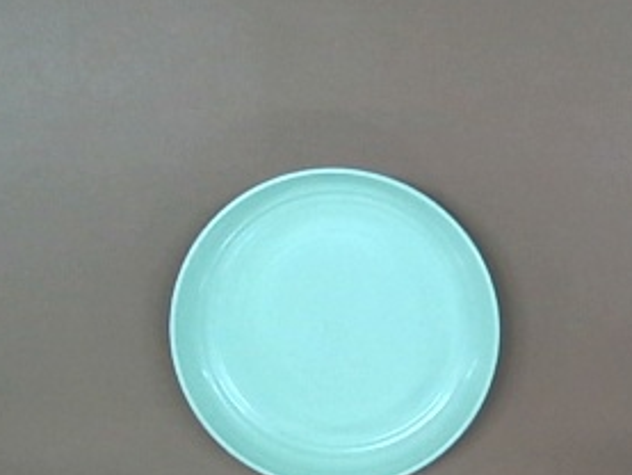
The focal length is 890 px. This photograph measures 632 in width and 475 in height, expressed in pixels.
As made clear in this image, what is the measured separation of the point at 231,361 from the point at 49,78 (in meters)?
0.203

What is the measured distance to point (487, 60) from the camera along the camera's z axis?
53.6 cm

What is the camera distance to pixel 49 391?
1.954ft

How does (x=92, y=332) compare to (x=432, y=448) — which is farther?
(x=92, y=332)

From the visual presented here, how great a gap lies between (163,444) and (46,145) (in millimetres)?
199

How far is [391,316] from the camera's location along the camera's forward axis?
55.4cm

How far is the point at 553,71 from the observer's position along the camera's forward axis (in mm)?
531

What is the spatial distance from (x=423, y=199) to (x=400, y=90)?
0.072 meters

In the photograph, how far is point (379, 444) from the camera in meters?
0.558

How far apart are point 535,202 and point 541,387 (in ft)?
0.388

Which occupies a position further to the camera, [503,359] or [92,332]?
[92,332]

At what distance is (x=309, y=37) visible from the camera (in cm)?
55.1

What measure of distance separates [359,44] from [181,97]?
0.113 metres

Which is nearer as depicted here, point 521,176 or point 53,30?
point 521,176

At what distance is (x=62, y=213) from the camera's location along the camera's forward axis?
584mm

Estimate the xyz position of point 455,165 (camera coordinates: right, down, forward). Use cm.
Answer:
(8.7, -4.4, 54.4)

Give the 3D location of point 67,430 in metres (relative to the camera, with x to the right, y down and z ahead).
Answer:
(-0.155, 0.124, 0.596)

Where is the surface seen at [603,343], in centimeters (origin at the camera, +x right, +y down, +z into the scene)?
(18.2, 6.7, 53.8)

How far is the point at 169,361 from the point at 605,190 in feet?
0.969

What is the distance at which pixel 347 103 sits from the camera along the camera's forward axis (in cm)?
55.1

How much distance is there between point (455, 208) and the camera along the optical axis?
1.792 ft
